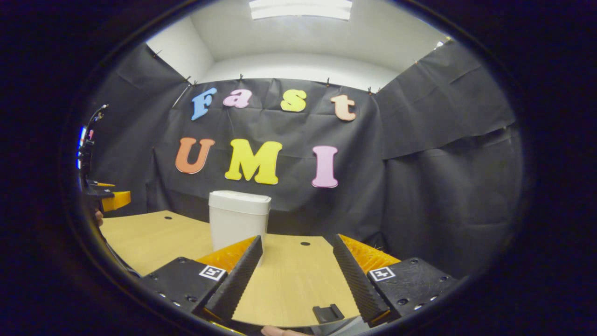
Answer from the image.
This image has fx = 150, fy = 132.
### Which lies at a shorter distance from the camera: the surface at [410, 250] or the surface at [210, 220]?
the surface at [210, 220]

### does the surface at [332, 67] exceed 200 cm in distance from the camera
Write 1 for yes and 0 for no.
0

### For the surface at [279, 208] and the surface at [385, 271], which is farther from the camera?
the surface at [279, 208]

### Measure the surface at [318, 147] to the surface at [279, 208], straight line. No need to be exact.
50 cm

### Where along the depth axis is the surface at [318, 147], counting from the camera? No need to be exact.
96 cm

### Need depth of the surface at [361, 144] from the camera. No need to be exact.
96 cm

